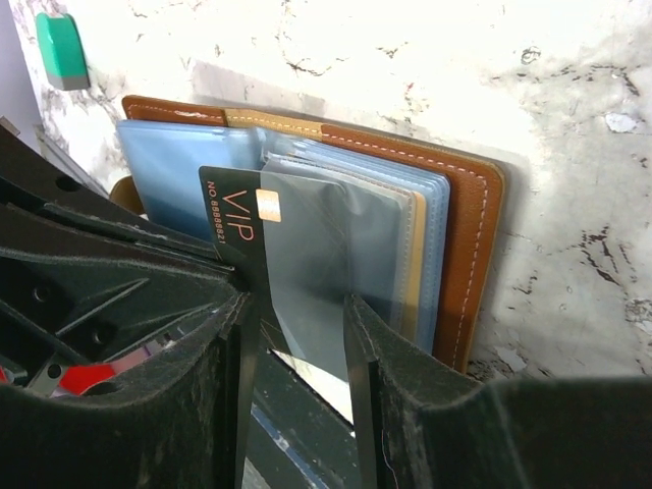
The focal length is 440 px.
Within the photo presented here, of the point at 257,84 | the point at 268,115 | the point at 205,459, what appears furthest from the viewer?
the point at 257,84

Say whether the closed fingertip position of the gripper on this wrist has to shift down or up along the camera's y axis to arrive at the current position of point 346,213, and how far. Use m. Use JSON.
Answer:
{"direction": "up", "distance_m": 0.029}

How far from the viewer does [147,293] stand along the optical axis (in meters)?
0.169

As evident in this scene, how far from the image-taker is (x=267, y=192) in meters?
0.142

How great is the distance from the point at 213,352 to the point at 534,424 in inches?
2.89

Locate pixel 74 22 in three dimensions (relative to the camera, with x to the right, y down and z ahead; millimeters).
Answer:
(-187, -164, 322)

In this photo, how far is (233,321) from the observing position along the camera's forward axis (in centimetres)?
11.3

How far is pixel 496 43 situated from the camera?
10.0 centimetres

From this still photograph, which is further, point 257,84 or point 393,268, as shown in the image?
point 257,84

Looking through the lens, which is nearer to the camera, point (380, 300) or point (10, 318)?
point (380, 300)

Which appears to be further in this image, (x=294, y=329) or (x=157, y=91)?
(x=157, y=91)

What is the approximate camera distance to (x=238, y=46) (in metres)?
0.175

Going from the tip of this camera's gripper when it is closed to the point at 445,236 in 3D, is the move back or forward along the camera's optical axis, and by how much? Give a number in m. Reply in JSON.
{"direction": "back", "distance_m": 0.029}

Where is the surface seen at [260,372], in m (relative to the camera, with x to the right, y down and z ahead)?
(-0.039, 0.076, 0.261)

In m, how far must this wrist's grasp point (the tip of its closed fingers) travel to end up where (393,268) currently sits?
0.037

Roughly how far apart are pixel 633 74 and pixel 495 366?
0.082m

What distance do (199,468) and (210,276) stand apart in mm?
90

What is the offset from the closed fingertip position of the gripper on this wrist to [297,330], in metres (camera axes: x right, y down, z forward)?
(-0.003, 0.014, 0.024)

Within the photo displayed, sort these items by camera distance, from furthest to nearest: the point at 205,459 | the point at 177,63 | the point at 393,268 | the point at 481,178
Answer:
the point at 177,63 > the point at 393,268 > the point at 481,178 > the point at 205,459

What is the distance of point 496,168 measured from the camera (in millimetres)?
106

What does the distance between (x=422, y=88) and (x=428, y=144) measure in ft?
0.049

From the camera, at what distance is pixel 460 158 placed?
0.109 m

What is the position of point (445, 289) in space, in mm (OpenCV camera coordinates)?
(34, 13, 126)

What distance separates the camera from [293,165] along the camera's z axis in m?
0.141

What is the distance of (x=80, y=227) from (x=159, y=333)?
52 mm

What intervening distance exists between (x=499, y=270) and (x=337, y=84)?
7.5cm

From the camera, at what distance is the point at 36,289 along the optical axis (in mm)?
164
